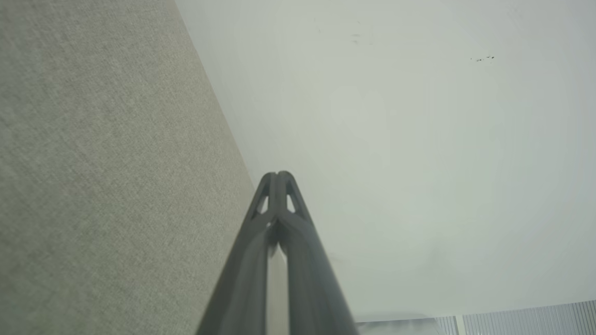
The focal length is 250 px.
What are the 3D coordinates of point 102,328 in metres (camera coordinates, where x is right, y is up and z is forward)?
(-0.115, -0.095, 0.142)

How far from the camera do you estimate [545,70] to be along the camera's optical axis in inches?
20.79

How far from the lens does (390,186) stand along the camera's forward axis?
2.349 feet

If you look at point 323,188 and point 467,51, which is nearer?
point 467,51

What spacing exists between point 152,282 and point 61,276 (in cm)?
6.6

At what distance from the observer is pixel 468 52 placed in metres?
0.513

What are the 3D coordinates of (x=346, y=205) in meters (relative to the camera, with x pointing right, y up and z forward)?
(0.144, -0.110, 0.759)

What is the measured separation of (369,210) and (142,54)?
694 mm

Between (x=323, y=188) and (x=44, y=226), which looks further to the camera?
(x=323, y=188)

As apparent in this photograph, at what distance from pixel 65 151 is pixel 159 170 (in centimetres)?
7.6

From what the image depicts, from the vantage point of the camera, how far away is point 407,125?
610mm

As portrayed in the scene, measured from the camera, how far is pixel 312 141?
2.082 ft

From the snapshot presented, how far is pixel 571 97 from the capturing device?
0.561 metres

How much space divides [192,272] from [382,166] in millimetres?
559

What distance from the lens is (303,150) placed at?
64.9 cm

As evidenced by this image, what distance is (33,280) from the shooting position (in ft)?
0.374

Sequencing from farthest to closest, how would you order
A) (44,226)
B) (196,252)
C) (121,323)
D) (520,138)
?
(520,138), (196,252), (121,323), (44,226)

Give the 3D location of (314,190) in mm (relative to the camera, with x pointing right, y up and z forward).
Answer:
(48, -63, 725)

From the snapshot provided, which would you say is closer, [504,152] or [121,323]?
[121,323]

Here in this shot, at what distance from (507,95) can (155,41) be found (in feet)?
2.277

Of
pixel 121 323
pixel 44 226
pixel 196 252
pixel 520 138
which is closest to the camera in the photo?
pixel 44 226

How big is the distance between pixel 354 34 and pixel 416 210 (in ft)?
1.764

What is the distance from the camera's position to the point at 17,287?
10.7 centimetres
